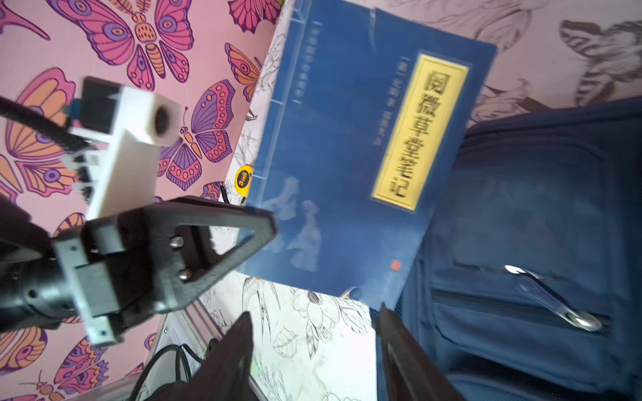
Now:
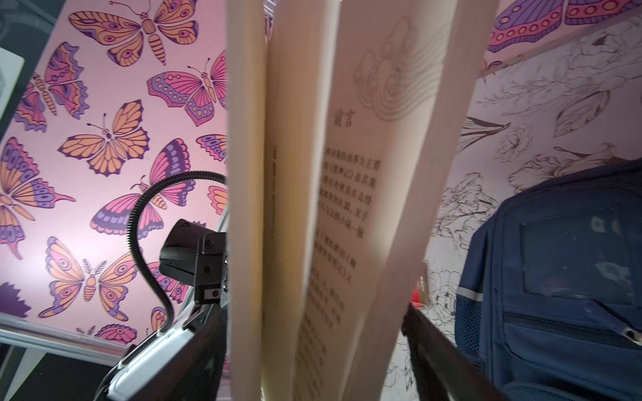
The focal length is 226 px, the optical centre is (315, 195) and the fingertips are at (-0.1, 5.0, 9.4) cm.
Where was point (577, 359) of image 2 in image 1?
[512, 341]
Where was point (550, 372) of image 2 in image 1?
[482, 355]
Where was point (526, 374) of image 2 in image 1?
[454, 355]
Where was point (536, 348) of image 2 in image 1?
[468, 330]
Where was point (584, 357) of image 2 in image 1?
[519, 338]
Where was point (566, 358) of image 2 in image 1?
[501, 341]
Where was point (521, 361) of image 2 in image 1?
[452, 344]
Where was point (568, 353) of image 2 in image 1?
[503, 335]
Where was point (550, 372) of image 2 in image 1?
[483, 355]
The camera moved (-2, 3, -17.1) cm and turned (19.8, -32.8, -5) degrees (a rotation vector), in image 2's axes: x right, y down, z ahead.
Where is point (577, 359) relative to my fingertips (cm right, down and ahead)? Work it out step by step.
Same point in image 1: (512, 341)
Lens distortion: small
Corrected for the turn = (512, 341) rotated by (-19.8, 32.8, 5) degrees = (2468, 1978)
Parallax in x = 2468 − 577 = 1891 px
Pixels from centre = 2468 − 315 = 2153 px
Depth = (focal length × move right − pixels from centre × move ahead) ÷ parallax = (226 × (-2) − 2153 × (-17.1)) ÷ 1891 = (-452 − (-36816.3)) ÷ 1891 = 36364.3 ÷ 1891 = 19.2 cm
Right of the camera ≈ 22.3 cm
Down from the camera ≈ 13.0 cm
From the fingertips = (right, down, depth) − fingertips = (22.3, 13.0, 19.2) − (-0.1, 5.0, 9.4) = (22.4, 8.0, 9.8) cm
Between the fingers? no
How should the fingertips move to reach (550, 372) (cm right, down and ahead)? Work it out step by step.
Same point in image 1: (482, 355)
Lens distortion: small
Corrected for the turn = (482, 355) rotated by (-19.8, 32.8, 5) degrees = (1636, 1500)
Parallax in y = 1500 − 372 = 1128 px
Pixels from centre = 1500 − 195 = 1305 px
Depth = (focal length × move down − pixels from centre × move ahead) ÷ parallax = (226 × 3 − 1305 × (-17.1)) ÷ 1128 = (678 − (-22315.5)) ÷ 1128 = 22993.5 ÷ 1128 = 20.4 cm
Right of the camera ≈ 21.3 cm
Down from the camera ≈ 15.0 cm
From the fingertips = (right, down, depth) − fingertips = (21.3, 15.0, 20.4) − (-0.1, 5.0, 9.4) = (21.4, 10.0, 11.0) cm
Between the fingers? no
